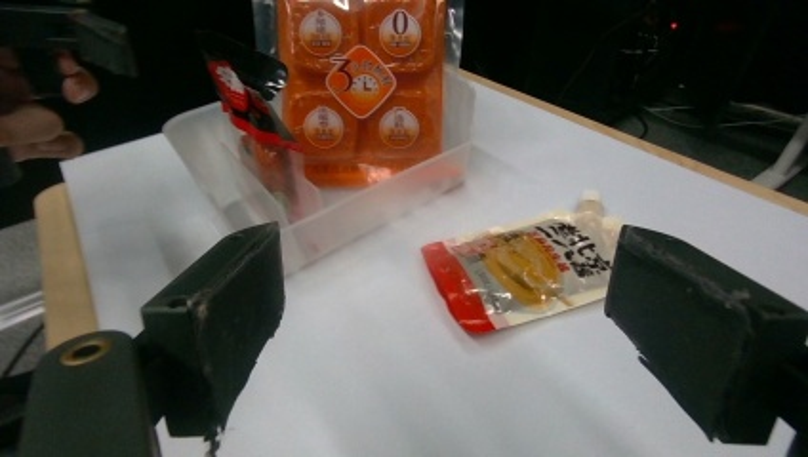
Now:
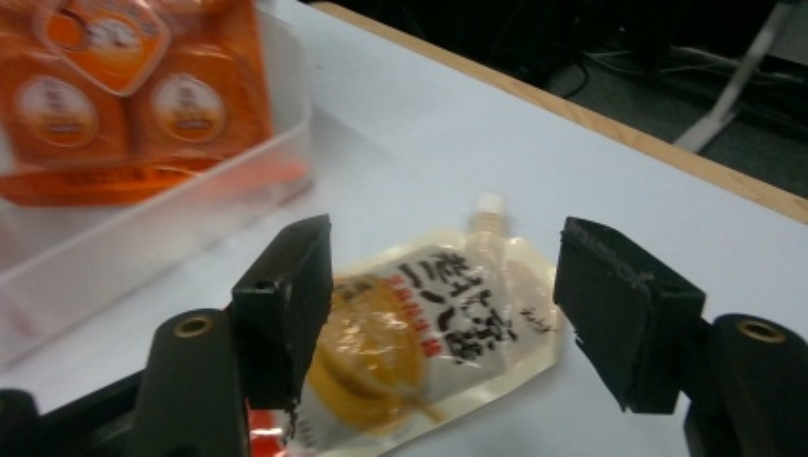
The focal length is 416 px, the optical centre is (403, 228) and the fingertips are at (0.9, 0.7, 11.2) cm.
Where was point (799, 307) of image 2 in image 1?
out of view
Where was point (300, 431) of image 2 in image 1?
[492, 300]
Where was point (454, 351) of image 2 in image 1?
[577, 271]
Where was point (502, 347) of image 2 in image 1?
[605, 273]
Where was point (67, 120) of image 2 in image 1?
[327, 132]
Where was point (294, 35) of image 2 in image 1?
[469, 87]
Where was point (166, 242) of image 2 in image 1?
[382, 210]
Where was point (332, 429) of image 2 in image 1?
[509, 301]
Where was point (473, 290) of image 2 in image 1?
[584, 242]
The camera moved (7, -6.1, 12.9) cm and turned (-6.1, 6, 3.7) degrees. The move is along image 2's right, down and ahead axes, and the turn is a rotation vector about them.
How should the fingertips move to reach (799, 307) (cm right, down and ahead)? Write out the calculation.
Match in image 1: out of view, so can't triangulate
Estimated depth ≈ 20.3 cm
Right of the camera ≈ 19.5 cm
Down from the camera ≈ 3.9 cm
From the fingertips = (right, down, depth) − fingertips = (19.5, 3.9, 20.3) − (0.9, 0.7, 11.2) = (18.6, 3.2, 9.1) cm
Between the fingers? no
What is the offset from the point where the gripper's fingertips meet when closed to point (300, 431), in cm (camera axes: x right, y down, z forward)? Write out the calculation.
Match in image 1: (492, 300)
Lens distortion: small
Without the rotation = (492, 300) rotated by (6.1, -6, -3.7) degrees = (449, 250)
Parallax in y = 250 − 431 = -181 px
Pixels from centre = 250 − 228 = 22 px
Depth = (focal length × move down − pixels from centre × move ahead) / parallax = (416 × (-6.1) − 22 × 12.9) / (-181) = (-2537.6 − 283.8) / (-181) = -2821.4 / (-181) = 15.6 cm
Right of the camera = (x − centre x) × depth / focal length = (300 − 403) × 15.6 / 416 = -3.9 cm
Down from the camera = (y − centre y) × depth / focal length = (431 − 228) × 15.6 / 416 = 7.6 cm
From the fingertips = (right, down, depth) − fingertips = (-3.9, 7.6, 15.6) − (0.9, 0.7, 11.2) = (-4.8, 6.9, 4.4) cm
Between the fingers? no
